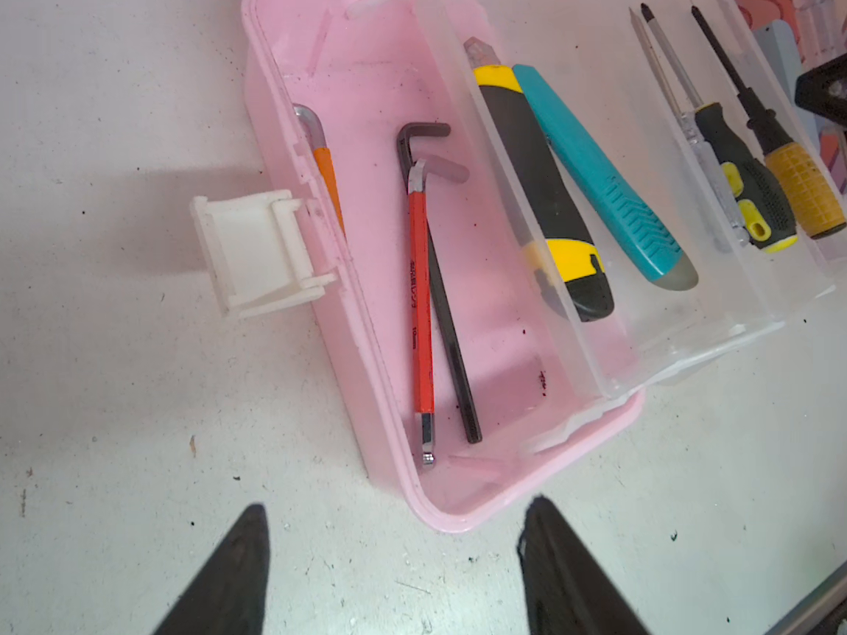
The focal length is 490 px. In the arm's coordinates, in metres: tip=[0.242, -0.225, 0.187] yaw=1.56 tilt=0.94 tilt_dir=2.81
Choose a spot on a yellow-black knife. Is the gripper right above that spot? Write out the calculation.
Yellow-black knife: pixel (546, 202)
Where the gripper would land: (245, 503)
Error right in the picture ~ 0.123 m
Error up in the picture ~ 0.132 m
Picture right, in the arm's axes = (cos(yaw), sin(yaw)) = (cos(1.56), sin(1.56)) = (0.011, 1.000)
Picture up, in the arm's axes = (-sin(yaw), cos(yaw)) = (-1.000, 0.011)
Move = error right * picture right + error up * picture up = 0.123 * (0.011, 1.000) + 0.132 * (-1.000, 0.011) = (-0.131, 0.124) m
Target = tip + move = (0.242, -0.225) + (-0.131, 0.124) = (0.111, -0.101) m
Length of the move = sqrt((-0.131)**2 + 0.124**2) = 0.180 m
Lined up (within 0.02 m)? 0.180 >= 0.02, so no
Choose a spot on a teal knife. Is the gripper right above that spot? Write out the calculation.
Teal knife: pixel (599, 177)
Where the gripper would land: (245, 503)
Error right in the picture ~ 0.166 m
Error up in the picture ~ 0.158 m
Picture right, in the arm's axes = (cos(yaw), sin(yaw)) = (cos(1.56), sin(1.56)) = (0.011, 1.000)
Picture up, in the arm's axes = (-sin(yaw), cos(yaw)) = (-1.000, 0.011)
Move = error right * picture right + error up * picture up = 0.166 * (0.011, 1.000) + 0.158 * (-1.000, 0.011) = (-0.156, 0.168) m
Target = tip + move = (0.242, -0.225) + (-0.156, 0.168) = (0.086, -0.057) m
Length of the move = sqrt((-0.156)**2 + 0.168**2) = 0.229 m
Lined up (within 0.02 m)? 0.229 >= 0.02, so no
